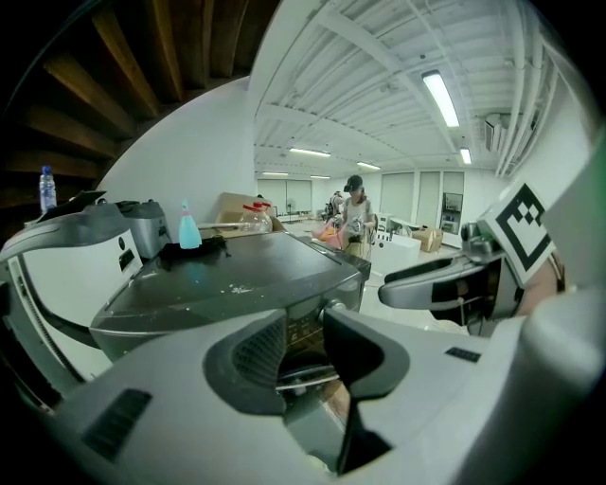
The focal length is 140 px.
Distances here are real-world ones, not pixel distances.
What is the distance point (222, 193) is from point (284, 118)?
2.04m

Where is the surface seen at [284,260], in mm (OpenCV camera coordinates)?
(-57, 57, 395)

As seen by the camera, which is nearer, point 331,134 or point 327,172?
point 331,134

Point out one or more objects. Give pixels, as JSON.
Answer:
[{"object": "dial", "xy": [331, 306]}]

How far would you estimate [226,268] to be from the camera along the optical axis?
1.129 feet

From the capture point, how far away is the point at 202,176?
1.18 metres

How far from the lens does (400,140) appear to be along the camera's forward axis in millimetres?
2705

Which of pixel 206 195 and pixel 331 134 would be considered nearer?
pixel 206 195

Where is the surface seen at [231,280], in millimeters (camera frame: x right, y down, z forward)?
(-160, 88, 286)

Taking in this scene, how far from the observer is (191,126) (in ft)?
3.12

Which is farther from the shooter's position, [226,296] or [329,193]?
[329,193]

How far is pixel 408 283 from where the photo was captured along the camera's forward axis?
11.2cm

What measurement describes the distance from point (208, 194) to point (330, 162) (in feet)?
16.06

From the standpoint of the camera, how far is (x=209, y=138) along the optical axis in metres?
1.11

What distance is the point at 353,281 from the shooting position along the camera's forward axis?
1.016ft

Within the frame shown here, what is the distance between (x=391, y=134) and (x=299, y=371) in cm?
401.6

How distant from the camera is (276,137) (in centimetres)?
308.1

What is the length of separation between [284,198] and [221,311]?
6.08m
